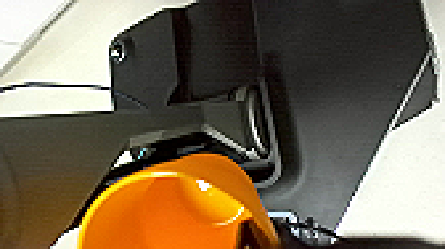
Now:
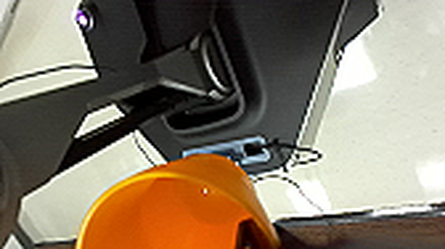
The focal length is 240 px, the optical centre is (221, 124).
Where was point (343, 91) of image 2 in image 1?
[368, 175]
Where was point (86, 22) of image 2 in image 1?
[117, 55]
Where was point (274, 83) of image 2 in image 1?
[318, 155]
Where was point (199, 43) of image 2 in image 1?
[247, 94]
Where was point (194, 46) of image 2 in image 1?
[240, 96]
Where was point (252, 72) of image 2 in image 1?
[294, 138]
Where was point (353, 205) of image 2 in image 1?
out of view
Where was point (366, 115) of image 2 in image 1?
[393, 206]
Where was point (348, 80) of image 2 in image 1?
[375, 165]
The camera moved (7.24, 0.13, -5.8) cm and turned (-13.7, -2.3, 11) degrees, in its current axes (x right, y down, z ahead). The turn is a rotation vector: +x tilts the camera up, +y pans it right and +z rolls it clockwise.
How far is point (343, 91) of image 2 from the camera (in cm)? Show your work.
Match in image 1: (368, 175)
Lens distortion: small
With the camera's turn undone = (368, 175) rotated by (13.7, 2.3, -11) degrees = (382, 87)
Shift in x = 382 - 343 = 39 px
Pixels from centre = 382 - 221 = 161 px
Depth = (focal length * move right - pixels from centre * move ahead) / shift = (240 * 7.24 - 161 * (-5.8)) / 39 = (1737.6 - (-933.8)) / 39 = 2671.4 / 39 = 68.5 cm
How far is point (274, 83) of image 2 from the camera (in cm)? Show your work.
Match in image 1: (318, 155)
Lens distortion: small
With the camera's turn undone = (318, 155) rotated by (13.7, 2.3, -11) degrees = (329, 77)
Shift in x = 329 - 274 = 55 px
Pixels from centre = 329 - 221 = 108 px
Depth = (focal length * move right - pixels from centre * move ahead) / shift = (240 * 7.24 - 108 * (-5.8)) / 55 = (1737.6 - (-626.4)) / 55 = 2364 / 55 = 43.0 cm
